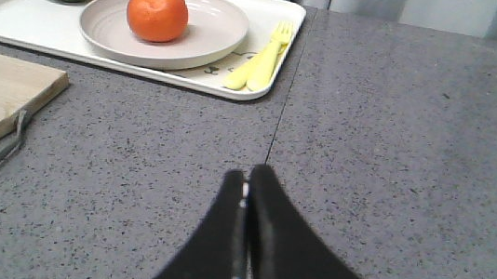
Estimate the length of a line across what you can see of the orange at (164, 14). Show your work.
Real size ≈ 6.8 cm
Opposite edges: (127, 14), (187, 14)
Size in the image = 187 − 127 = 60 px
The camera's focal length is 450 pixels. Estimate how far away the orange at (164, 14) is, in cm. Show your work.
Depth = focal length × real size ÷ size in the image = 450 × 6.8 ÷ 60 = 51.0 cm
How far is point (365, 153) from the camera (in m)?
0.40
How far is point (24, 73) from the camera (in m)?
0.45
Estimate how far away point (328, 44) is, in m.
0.59
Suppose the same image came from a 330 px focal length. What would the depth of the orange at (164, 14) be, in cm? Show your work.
Depth = focal length × real size ÷ size in the image = 330 × 6.8 ÷ 60 = 37.4 cm
